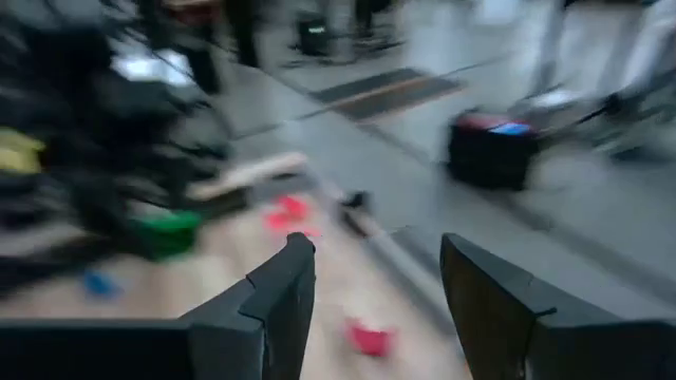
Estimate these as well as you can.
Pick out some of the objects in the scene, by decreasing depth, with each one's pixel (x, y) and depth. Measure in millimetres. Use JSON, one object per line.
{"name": "black box", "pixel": [312, 27], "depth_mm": 4910}
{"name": "red object", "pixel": [471, 120], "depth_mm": 2097}
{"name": "black box", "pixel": [489, 151], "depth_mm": 2078}
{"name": "blue object", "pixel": [506, 129], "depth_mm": 2000}
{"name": "red object", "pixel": [295, 209], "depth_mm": 677}
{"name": "red object", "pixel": [276, 222], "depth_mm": 676}
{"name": "blue object", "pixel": [97, 284], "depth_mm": 559}
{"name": "red object", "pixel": [373, 343], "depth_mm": 442}
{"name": "green object", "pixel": [175, 233], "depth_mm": 263}

